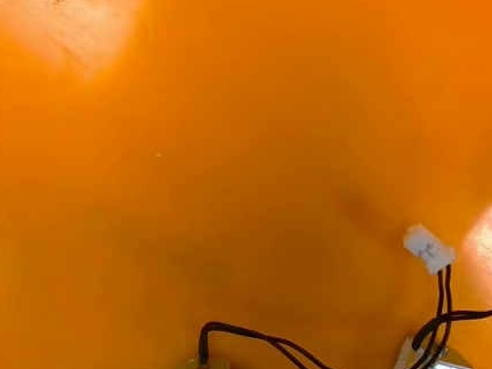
Q: How far does the white connector extend at its longest? (Unit: cm) Answer in JSON.
A: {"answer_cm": 1.0}
Q: Where along the depth axis is the white connector, counting from the camera? (Unit: cm) Answer in JSON.
A: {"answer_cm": 9.0}
